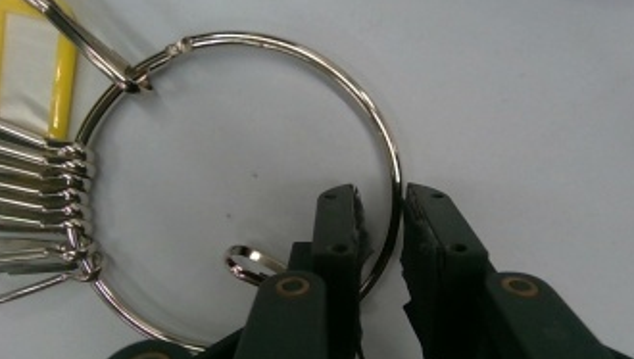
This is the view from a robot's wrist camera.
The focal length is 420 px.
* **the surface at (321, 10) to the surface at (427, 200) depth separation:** 2.5 centimeters
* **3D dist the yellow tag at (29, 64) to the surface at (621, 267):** 16.9 centimeters
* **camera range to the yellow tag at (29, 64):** 11.6 centimeters
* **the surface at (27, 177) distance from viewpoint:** 11.5 centimeters
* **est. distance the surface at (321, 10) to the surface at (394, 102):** 3.0 centimeters
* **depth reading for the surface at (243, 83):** 11.4 centimeters
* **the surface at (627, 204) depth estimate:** 10.7 centimeters
